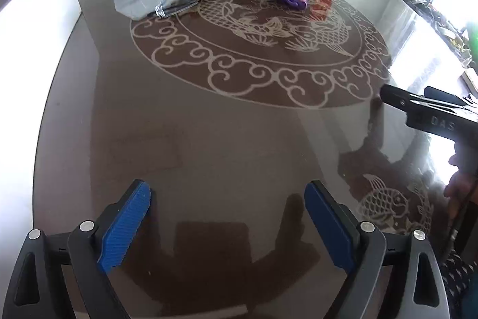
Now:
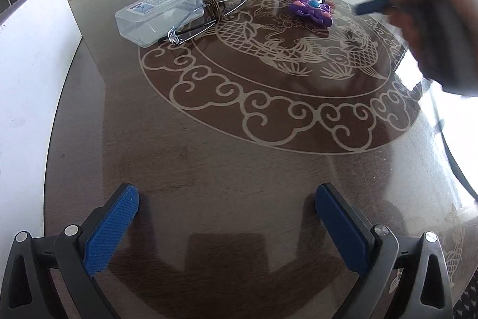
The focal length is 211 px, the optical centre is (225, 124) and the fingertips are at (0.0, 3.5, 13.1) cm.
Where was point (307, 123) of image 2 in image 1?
[265, 81]
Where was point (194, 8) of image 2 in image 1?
out of view
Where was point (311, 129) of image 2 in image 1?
[268, 87]
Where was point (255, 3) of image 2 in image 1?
out of view
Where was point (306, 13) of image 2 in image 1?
out of view
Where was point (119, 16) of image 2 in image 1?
out of view
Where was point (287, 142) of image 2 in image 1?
[244, 94]
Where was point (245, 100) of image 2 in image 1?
[213, 61]
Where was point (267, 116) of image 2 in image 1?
[230, 73]
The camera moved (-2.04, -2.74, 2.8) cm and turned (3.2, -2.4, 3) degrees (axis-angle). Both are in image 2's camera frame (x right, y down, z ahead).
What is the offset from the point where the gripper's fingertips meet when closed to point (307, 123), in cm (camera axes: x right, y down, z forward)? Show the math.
In image 1: (265, 81)
Lens distortion: too large to triangulate
Estimated depth ≈ 14.4 cm
Right of the camera ≈ 6.0 cm
Down from the camera ≈ -0.1 cm
From the fingertips = (right, down, depth) - fingertips = (6.0, -0.1, 14.4) - (0.0, 3.5, 13.1) = (6.0, -3.6, 1.3) cm
Between the fingers? no
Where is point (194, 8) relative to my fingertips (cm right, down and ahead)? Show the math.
In image 1: out of view, so can't triangulate
Estimated depth ≈ 20.8 cm
Right of the camera ≈ -3.4 cm
Down from the camera ≈ -13.0 cm
From the fingertips = (right, down, depth) - fingertips = (-3.4, -13.0, 20.8) - (0.0, 3.5, 13.1) = (-3.4, -16.5, 7.7) cm
Between the fingers? no
